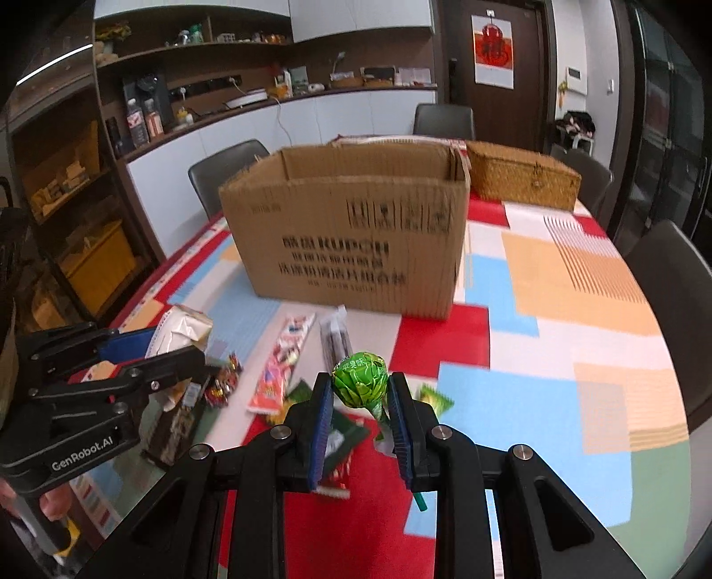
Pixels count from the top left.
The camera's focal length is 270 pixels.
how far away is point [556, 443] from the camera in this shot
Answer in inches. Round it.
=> 7
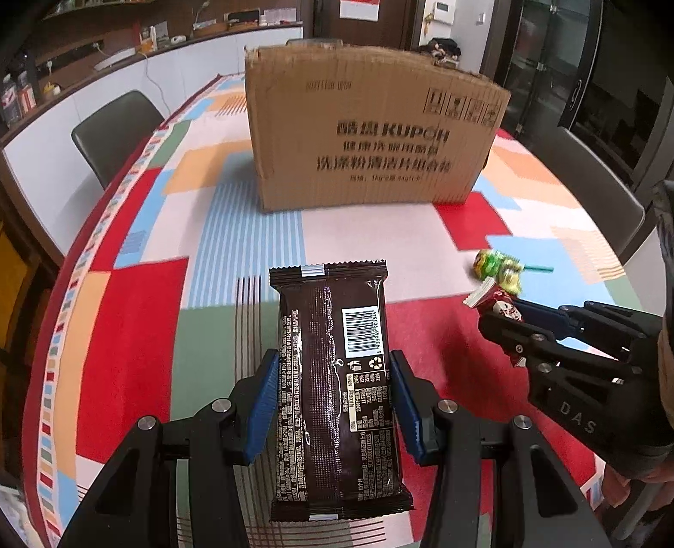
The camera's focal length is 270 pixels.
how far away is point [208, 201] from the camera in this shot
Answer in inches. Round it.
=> 10
